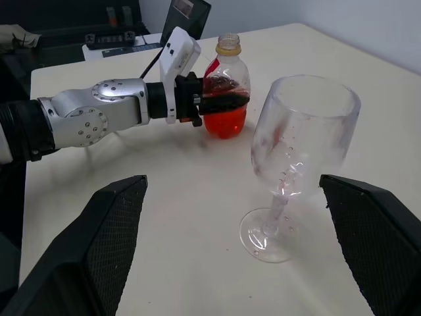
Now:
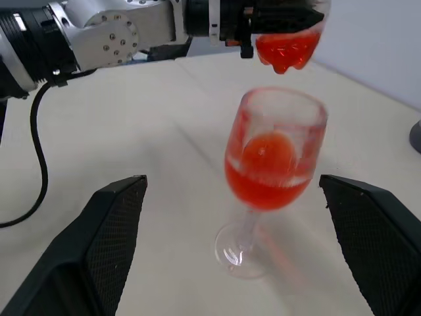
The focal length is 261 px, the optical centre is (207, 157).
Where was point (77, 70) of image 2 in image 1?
moved
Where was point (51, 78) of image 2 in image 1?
moved
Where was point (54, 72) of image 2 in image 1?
moved
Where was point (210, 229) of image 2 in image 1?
[234, 216]
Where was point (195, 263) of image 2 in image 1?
[222, 247]
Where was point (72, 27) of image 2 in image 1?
moved
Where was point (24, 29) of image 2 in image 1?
moved
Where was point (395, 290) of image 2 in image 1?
on the gripper
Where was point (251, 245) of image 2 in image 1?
[275, 231]
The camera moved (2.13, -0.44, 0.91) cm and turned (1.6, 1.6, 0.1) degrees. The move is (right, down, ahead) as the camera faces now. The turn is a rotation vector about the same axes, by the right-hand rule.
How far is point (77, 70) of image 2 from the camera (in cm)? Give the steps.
Same point in image 1: it moved, so can't triangulate
Estimated depth ≈ 23.9 cm
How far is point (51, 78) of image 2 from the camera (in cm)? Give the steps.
Same point in image 1: it moved, so can't triangulate
Estimated depth ≈ 22.9 cm
